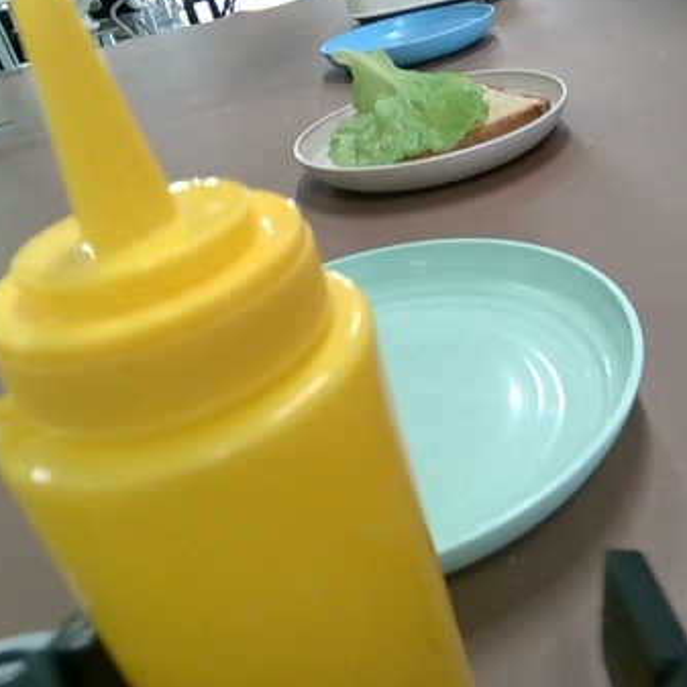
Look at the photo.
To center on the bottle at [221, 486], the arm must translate left.
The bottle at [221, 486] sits 7.9 centimeters from the camera.
